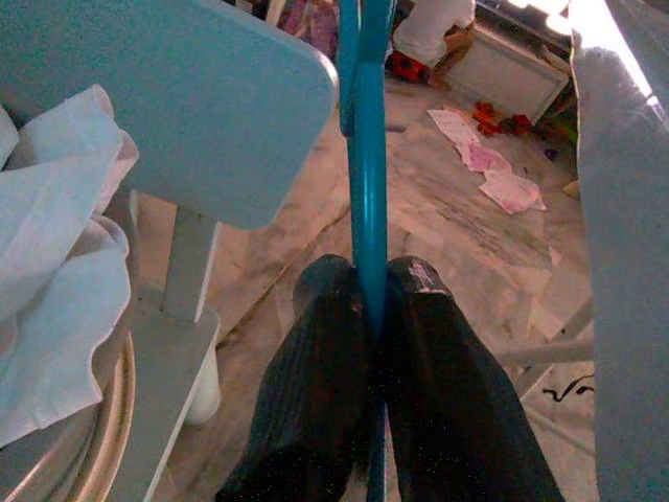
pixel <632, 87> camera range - 221 millimeters
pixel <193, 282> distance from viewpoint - 495 millimeters
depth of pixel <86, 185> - 191 millimeters
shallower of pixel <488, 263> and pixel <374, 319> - pixel <374, 319>
